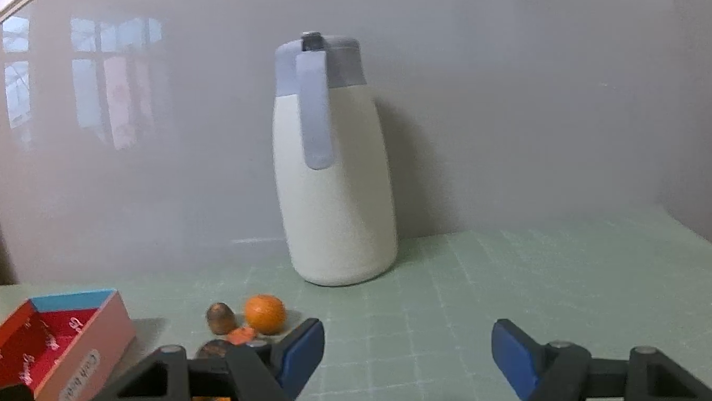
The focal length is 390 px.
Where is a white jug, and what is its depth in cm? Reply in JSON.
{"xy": [326, 214], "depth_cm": 39.9}
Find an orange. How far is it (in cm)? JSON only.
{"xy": [264, 313], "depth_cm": 34.0}
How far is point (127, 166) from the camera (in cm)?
48.7
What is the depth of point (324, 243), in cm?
41.1
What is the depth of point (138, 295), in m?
0.439
